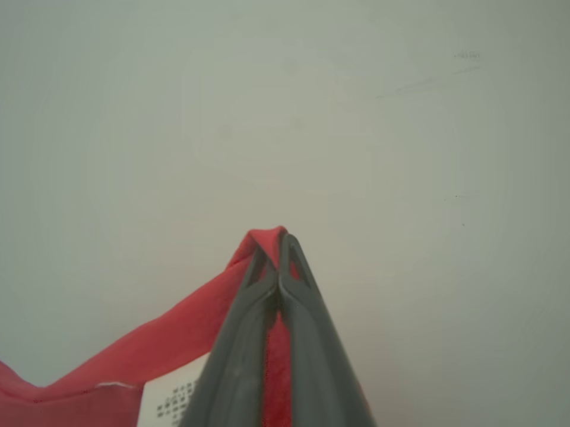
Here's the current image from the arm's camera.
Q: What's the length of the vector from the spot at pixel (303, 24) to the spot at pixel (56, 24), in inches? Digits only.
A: 12
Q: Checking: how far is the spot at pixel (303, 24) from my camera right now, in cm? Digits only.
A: 33
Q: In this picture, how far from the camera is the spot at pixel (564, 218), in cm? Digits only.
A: 27
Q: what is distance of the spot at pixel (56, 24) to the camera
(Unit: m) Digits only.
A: 0.38
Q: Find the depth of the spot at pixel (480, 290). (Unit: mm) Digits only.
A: 294
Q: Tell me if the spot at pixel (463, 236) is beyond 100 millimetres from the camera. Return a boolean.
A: true
